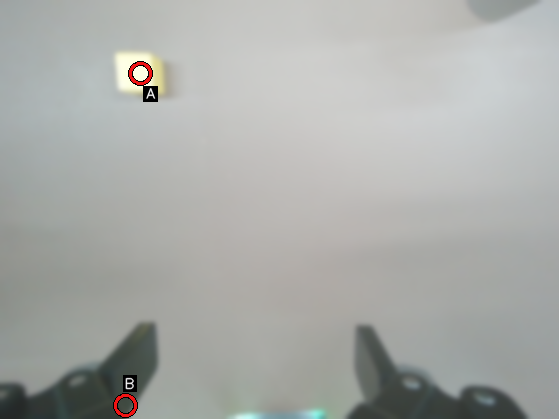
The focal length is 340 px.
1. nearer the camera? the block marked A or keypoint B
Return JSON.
{"value": "keypoint B"}
